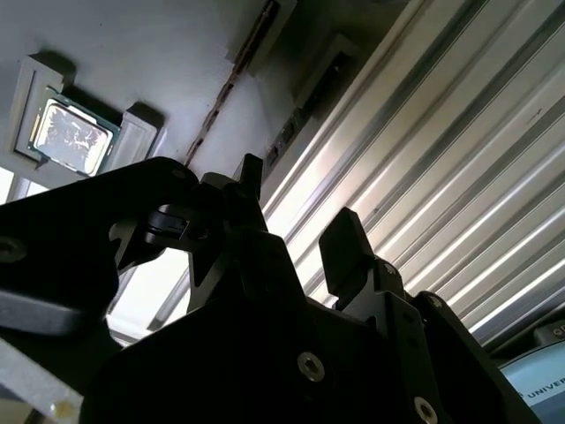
closer one (the surface at (285, 282), the surface at (420, 156)): The surface at (285, 282)
the surface at (150, 129) vs the surface at (533, 352) nearer: The surface at (150, 129)
the surface at (161, 217) vs the surface at (122, 157) farther: The surface at (122, 157)
the surface at (380, 310) distance from viewpoint: 4 inches
dist the surface at (420, 156) to the surface at (161, 217): 6 inches
